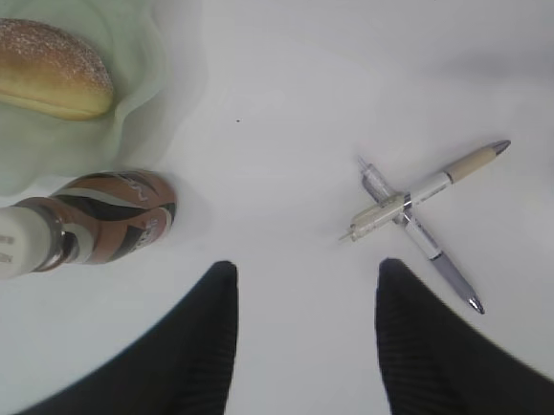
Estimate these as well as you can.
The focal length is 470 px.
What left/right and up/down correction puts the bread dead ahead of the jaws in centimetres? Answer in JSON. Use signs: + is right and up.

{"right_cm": -17.0, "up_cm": 2.1}

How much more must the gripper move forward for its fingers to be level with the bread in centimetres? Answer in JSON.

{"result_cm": 21.4}

